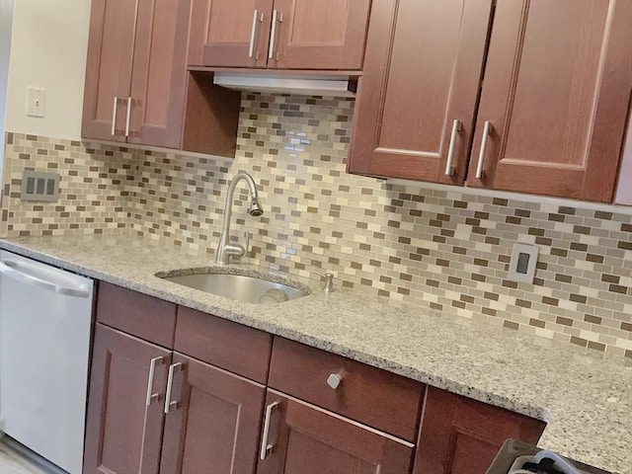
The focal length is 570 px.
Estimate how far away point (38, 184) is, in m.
2.294
